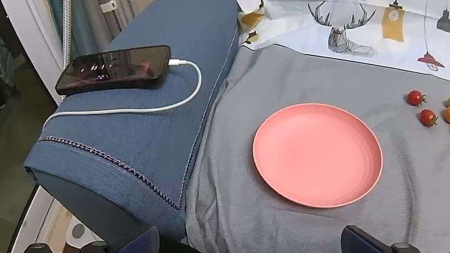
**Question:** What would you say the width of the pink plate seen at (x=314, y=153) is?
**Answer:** 20.0cm

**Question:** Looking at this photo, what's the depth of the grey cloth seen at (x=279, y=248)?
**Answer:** 35.1cm

